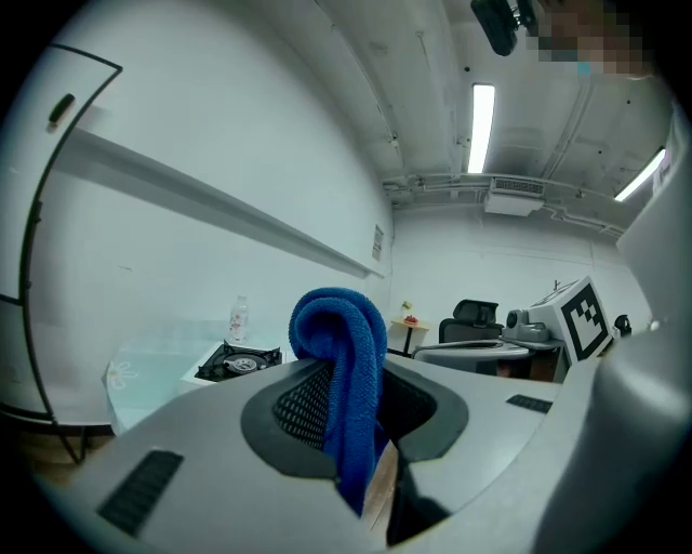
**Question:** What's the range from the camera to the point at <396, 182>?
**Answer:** Around 2.53 m.

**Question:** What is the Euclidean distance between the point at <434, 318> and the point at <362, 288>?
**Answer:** Around 1.38 m.

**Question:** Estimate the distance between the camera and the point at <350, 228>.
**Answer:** Around 1.83 m.

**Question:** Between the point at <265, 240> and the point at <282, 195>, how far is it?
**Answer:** Around 0.34 m.

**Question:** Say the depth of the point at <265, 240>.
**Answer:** Around 1.09 m.

